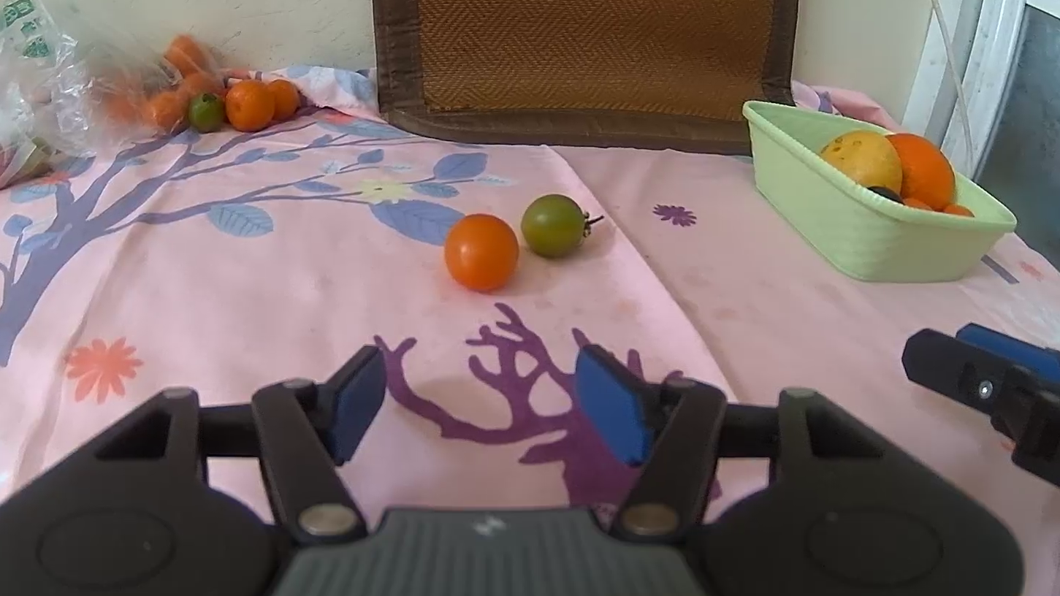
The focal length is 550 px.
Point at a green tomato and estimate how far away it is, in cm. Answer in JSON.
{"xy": [554, 225], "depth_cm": 23.6}
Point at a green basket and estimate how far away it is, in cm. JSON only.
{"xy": [863, 232], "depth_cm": 23.4}
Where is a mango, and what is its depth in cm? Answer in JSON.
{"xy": [861, 161], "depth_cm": 26.5}
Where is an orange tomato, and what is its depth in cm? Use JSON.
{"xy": [481, 253], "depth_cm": 21.2}
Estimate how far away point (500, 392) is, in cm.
17.5
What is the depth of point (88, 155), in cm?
28.8
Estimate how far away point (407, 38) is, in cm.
41.9
